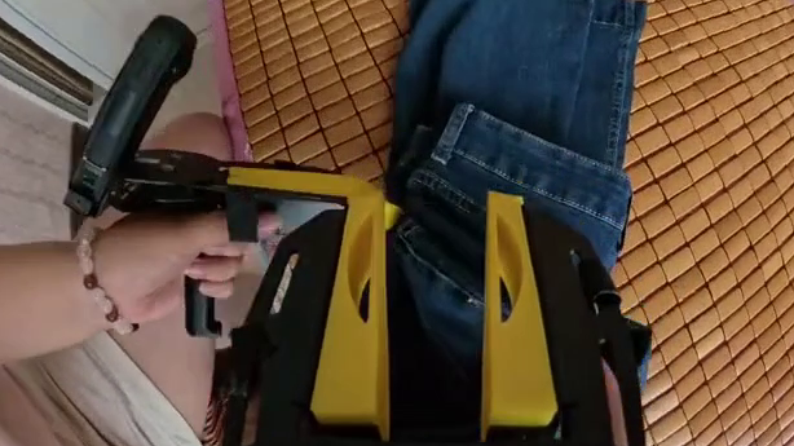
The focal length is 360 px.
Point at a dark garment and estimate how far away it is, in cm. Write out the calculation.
Pixel: (514, 74)
Edge pixels: (393, 140), (621, 158)
Size in pixels = √((621 − 393)² + (158 − 140)²) = 229 px
Physical size ≈ 22.7 cm
Depth = focal length × physical size ÷ size in pixels = 360 × 22.7 ÷ 229 = 35.7 cm
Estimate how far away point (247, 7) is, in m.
0.434
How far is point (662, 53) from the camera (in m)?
0.367
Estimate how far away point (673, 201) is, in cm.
33.2
